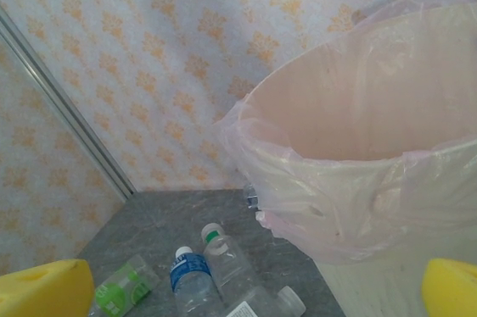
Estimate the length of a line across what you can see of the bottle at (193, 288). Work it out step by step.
True size ~ 5.7 cm
Edge pixels: (175, 296), (212, 281)
Apparent size = sqrt((212 - 175)**2 + (296 - 281)**2) = 40 px
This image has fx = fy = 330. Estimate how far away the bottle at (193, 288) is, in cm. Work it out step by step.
Depth = focal length * true size / apparent size = 330 * 5.7 / 40 = 47.0 cm
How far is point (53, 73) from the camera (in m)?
0.80
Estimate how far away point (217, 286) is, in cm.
48.5
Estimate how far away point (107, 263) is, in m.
0.71
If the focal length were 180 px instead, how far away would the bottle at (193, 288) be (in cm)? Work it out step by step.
Depth = focal length * true size / apparent size = 180 * 5.7 / 40 = 25.6 cm
